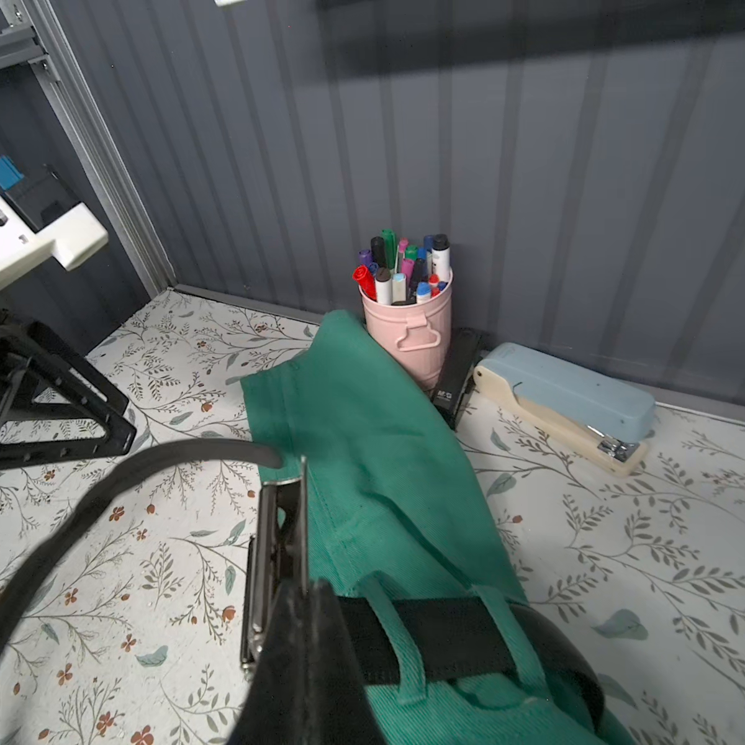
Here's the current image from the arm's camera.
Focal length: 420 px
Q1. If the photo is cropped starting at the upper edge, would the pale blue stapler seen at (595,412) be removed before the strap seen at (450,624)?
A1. Yes.

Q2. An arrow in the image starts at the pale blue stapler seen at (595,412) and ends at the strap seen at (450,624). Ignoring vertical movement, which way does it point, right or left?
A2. Left.

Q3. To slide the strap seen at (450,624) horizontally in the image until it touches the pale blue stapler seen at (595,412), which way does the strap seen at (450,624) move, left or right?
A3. Right.

